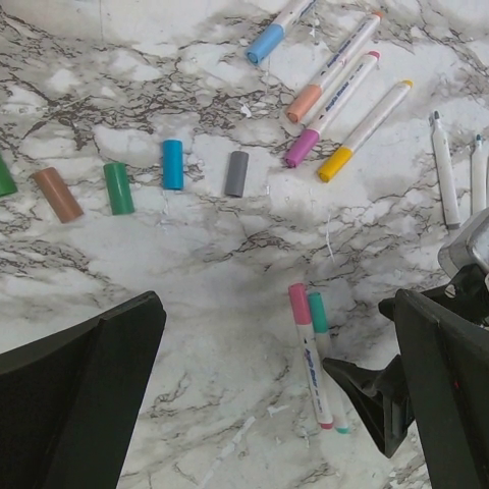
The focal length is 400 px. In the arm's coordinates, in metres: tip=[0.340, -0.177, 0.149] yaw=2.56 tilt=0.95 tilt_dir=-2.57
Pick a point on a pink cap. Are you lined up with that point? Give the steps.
Pink cap: at (296, 290)
Where the gripper would land if it went straight down: (183, 272)
Offset right in the picture ≈ 0.084 m
Offset up in the picture ≈ -0.018 m
Picture right, in the arm's axes = (cos(yaw), sin(yaw)) = (cos(2.56), sin(2.56)) = (-0.836, 0.549)
Picture up, in the arm's axes = (-sin(yaw), cos(yaw)) = (-0.549, -0.836)
Move = offset right × picture right + offset up × picture up = 0.084 × (-0.836, 0.549) + (-0.018) × (-0.549, -0.836) = (-0.060, 0.061) m
Goal = tip + move = (0.340, -0.177) + (-0.060, 0.061) = (0.280, -0.116) m
Length of the move = √((-0.060)² + 0.061²) = 0.086 m
Lined up (within 0.02 m)? 0.086 ≥ 0.02, so no
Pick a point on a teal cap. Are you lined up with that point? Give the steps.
Teal cap: at (319, 320)
Where the gripper would land if it went straight down: (183, 272)
Offset right in the picture ≈ 0.102 m
Offset up in the picture ≈ -0.043 m
Picture right, in the arm's axes = (cos(yaw), sin(yaw)) = (cos(2.56), sin(2.56)) = (-0.836, 0.549)
Picture up, in the arm's axes = (-sin(yaw), cos(yaw)) = (-0.549, -0.836)
Move = offset right × picture right + offset up × picture up = 0.102 × (-0.836, 0.549) + (-0.043) × (-0.549, -0.836) = (-0.062, 0.092) m
Goal = tip + move = (0.340, -0.177) + (-0.062, 0.092) = (0.278, -0.085) m
Length of the move = √((-0.062)² + 0.092²) = 0.111 m
Lined up (within 0.02 m)? 0.111 ≥ 0.02, so no
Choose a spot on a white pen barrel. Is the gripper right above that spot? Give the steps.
White pen barrel: at (380, 112)
Where the gripper would land if it went straight down: (183, 272)
Offset right in the picture ≈ 0.158 m
Offset up in the picture ≈ 0.124 m
Picture right, in the arm's axes = (cos(yaw), sin(yaw)) = (cos(2.56), sin(2.56)) = (-0.836, 0.549)
Picture up, in the arm's axes = (-sin(yaw), cos(yaw)) = (-0.549, -0.836)
Move = offset right × picture right + offset up × picture up = 0.158 × (-0.836, 0.549) + 0.124 × (-0.549, -0.836) = (-0.200, -0.017) m
Goal = tip + move = (0.340, -0.177) + (-0.200, -0.017) = (0.140, -0.194) m
Length of the move = √((-0.200)² + (-0.017)²) = 0.201 m
Lined up (within 0.02 m)? 0.201 ≥ 0.02, so no
